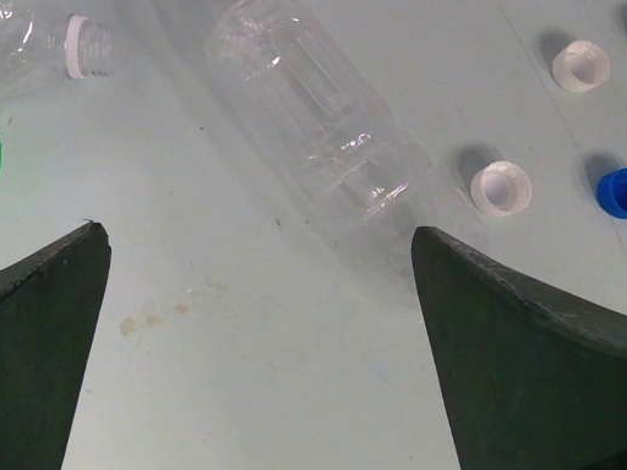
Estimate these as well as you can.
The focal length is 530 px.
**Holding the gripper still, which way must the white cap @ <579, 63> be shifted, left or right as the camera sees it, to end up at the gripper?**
left

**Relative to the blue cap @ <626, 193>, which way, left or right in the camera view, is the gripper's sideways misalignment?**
left

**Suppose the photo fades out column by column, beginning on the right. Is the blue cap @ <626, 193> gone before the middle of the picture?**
yes

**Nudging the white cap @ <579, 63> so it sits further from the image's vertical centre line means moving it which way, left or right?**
right

